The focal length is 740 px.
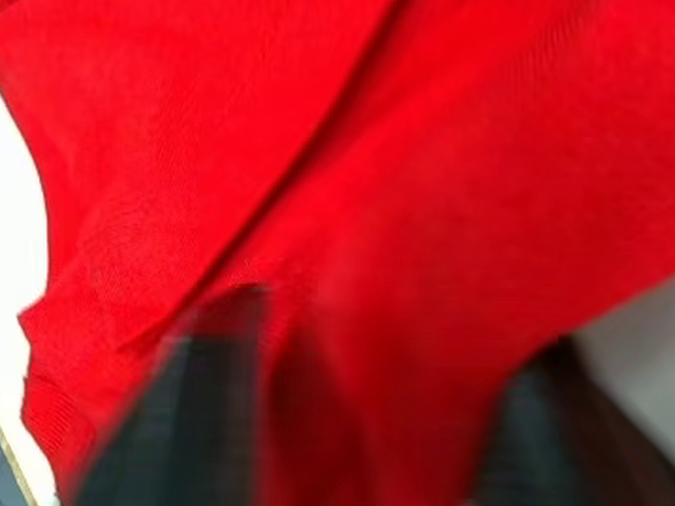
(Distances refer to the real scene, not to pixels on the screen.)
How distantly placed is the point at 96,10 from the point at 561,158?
11.5 cm

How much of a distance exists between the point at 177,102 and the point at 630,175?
8.5 cm

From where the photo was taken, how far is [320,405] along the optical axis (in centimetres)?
9.0

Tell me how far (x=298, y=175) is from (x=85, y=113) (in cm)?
5.6

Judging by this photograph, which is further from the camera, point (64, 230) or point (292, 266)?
point (64, 230)

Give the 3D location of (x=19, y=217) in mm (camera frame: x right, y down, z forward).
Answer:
(-79, -9, 181)

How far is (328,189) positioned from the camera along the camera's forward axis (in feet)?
0.341

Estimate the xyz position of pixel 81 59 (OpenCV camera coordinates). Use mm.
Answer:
(-52, -40, 148)

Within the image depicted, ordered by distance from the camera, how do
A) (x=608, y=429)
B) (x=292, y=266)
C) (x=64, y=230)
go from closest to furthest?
(x=608, y=429), (x=292, y=266), (x=64, y=230)

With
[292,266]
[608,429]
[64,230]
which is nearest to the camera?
[608,429]

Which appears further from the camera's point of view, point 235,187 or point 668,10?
point 235,187

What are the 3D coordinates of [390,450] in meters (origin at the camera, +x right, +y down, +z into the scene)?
(0.006, 0.022, 0.083)

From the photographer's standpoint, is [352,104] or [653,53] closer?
[653,53]

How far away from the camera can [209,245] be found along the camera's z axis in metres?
0.117

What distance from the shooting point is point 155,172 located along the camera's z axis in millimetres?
126

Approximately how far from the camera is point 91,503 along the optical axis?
0.209 ft

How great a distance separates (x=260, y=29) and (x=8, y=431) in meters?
0.107

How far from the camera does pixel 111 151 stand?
0.135 m

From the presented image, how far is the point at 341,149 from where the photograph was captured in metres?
0.106

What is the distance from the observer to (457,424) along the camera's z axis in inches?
2.99

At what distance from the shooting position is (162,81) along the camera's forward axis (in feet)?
0.432

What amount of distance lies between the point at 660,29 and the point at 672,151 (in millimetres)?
11

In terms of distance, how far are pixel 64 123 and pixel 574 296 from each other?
0.114 m
